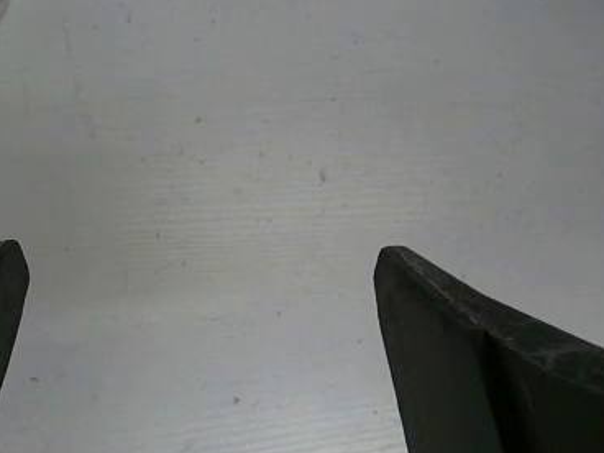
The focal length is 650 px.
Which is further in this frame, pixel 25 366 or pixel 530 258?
pixel 530 258

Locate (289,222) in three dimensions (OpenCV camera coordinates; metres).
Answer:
(-0.007, -0.002, 0.326)

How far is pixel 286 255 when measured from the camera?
0.323 metres

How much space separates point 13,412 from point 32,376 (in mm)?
18

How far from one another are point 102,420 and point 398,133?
205 millimetres

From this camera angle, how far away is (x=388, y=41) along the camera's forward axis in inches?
13.76

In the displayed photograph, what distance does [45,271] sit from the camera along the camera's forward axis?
293 mm

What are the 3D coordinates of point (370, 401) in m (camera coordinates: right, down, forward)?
(0.032, 0.085, 0.327)

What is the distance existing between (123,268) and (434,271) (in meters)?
0.206

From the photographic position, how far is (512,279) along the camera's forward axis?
1.157ft

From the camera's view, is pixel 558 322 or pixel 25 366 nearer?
pixel 25 366

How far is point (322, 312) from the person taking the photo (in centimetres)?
32.5

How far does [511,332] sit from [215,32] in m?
0.266

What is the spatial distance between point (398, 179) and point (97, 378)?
179 mm

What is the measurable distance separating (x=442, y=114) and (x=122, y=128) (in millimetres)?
169

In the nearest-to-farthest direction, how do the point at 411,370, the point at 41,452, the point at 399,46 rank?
the point at 411,370 → the point at 41,452 → the point at 399,46

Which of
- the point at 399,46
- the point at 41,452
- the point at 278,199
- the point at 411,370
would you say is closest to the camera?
the point at 411,370

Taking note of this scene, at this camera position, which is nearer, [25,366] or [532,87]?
[25,366]

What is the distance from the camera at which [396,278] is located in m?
0.137

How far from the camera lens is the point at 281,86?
332 mm

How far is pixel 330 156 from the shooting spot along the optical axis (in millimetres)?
335

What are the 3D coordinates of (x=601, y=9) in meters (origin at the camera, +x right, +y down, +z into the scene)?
(0.171, -0.126, 0.385)

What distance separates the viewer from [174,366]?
0.304 metres
